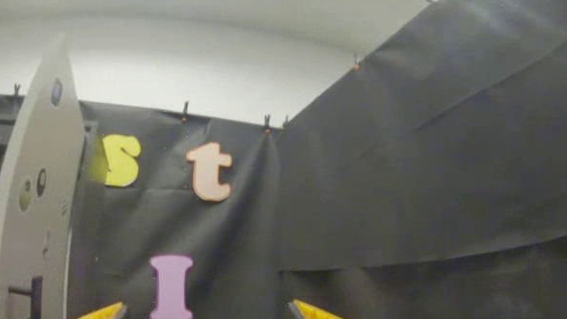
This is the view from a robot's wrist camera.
Prompt: Depth estimate for pixel <351, 193>, please. Give it in mm. Return JSON.
Response: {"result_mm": 892}

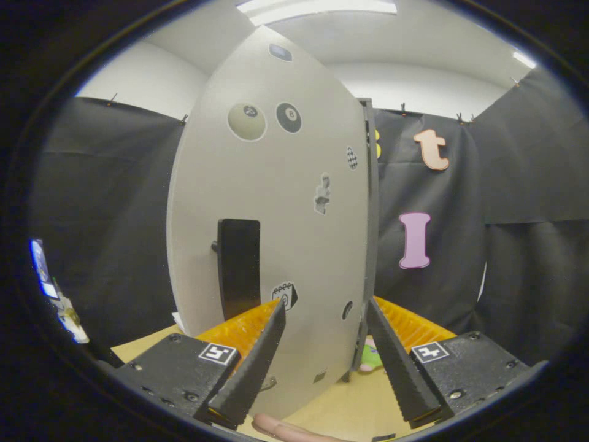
Prompt: Depth estimate for pixel <157, 282>, please. Give it in mm. Return JSON.
Response: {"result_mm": 898}

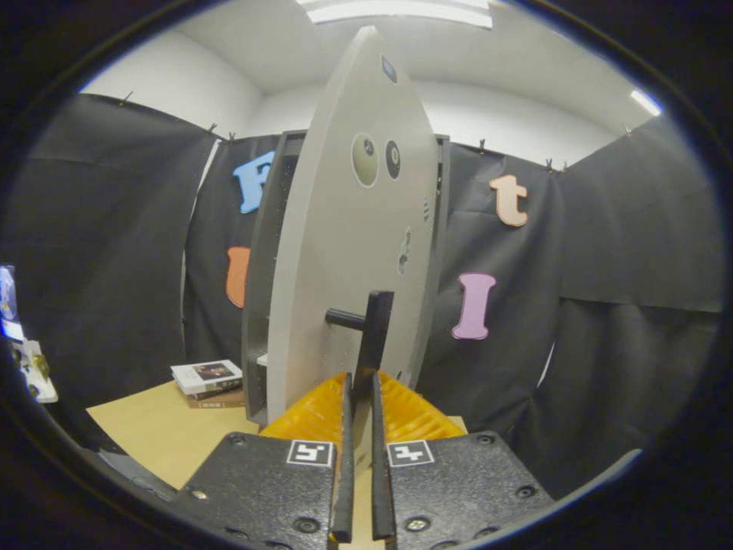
Prompt: Depth estimate for pixel <474, 111>, please. Give it in mm. Return JSON.
Response: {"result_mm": 1108}

